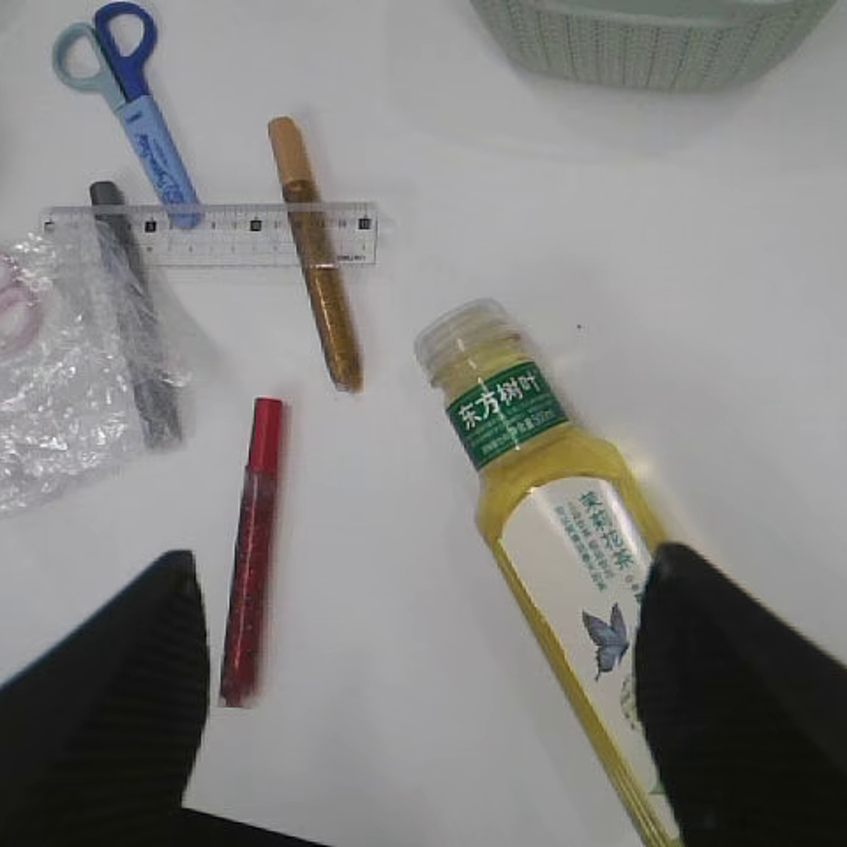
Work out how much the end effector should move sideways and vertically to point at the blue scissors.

13.5 cm to the left and 3.3 cm up

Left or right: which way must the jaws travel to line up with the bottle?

right

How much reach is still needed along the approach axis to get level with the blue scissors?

about 35.0 cm

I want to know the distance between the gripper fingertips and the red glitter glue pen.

about 26.2 cm

